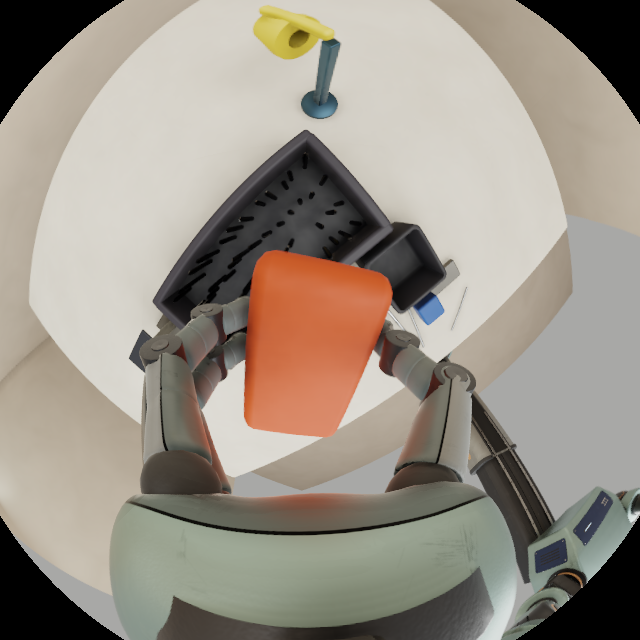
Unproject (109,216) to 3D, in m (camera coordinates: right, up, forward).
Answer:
(-0.487, 0.239, 0.320)

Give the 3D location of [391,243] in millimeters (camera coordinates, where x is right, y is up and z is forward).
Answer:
(112, 120, 329)

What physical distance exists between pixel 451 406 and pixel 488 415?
952 millimetres

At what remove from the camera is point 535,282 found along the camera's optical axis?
4.265ft

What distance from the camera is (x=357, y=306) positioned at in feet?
0.321

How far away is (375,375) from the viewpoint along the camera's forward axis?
0.562 m

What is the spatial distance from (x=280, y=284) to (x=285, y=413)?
0.079 metres

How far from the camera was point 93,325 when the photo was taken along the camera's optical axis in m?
0.432

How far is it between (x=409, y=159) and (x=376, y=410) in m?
1.757

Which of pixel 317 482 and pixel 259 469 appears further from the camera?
pixel 317 482

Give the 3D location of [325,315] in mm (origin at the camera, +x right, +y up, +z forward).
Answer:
(2, 2, 99)

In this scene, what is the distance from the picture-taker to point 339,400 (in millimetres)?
124

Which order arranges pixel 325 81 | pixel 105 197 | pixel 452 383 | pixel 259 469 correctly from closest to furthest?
pixel 452 383
pixel 325 81
pixel 105 197
pixel 259 469

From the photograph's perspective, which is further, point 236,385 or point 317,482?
point 317,482

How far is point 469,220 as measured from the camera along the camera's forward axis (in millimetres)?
396

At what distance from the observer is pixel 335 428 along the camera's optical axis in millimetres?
138

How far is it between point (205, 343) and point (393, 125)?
481mm

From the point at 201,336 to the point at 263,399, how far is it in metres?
0.055

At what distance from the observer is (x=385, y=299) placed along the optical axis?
0.099 m

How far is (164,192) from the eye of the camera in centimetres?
32.7

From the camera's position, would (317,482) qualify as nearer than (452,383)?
No

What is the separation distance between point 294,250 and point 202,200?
210 millimetres

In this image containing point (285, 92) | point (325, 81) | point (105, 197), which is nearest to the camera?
point (325, 81)
